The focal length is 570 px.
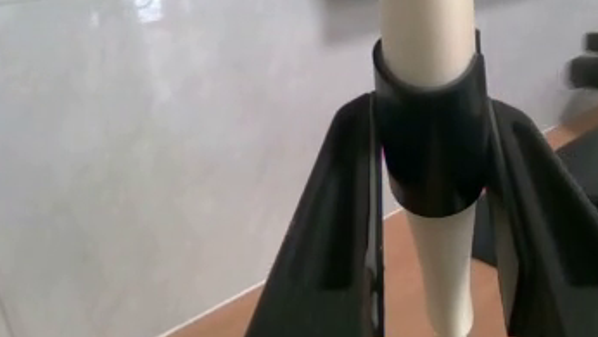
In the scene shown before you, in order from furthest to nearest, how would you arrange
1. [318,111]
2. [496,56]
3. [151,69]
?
[496,56] → [318,111] → [151,69]

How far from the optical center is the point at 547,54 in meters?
0.997

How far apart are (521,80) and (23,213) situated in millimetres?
805

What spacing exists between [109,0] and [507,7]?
2.089ft

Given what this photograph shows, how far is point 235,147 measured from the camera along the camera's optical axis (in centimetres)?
67.8

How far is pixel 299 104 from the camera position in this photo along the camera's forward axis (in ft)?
2.333

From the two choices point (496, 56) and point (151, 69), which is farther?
point (496, 56)

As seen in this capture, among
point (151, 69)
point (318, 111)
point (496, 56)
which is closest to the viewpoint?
point (151, 69)

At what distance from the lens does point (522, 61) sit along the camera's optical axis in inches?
37.95

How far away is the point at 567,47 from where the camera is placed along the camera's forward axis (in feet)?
3.354

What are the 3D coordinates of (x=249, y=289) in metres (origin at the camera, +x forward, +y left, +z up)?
(0.742, 0.060, -0.154)

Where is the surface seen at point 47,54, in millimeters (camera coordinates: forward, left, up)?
(535, 222, 103)

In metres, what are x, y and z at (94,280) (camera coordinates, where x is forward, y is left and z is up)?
(0.628, 0.210, -0.116)

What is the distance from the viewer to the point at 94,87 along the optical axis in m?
0.566

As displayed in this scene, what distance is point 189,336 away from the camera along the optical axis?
657 millimetres

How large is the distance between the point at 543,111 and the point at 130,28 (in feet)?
2.619

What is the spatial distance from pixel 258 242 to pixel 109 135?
0.786ft

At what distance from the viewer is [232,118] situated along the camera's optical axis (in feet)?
2.174

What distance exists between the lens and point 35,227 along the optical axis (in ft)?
1.895

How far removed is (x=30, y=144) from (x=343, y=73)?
369mm

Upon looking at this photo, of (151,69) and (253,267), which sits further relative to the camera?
(253,267)

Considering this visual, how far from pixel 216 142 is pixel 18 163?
0.196 m
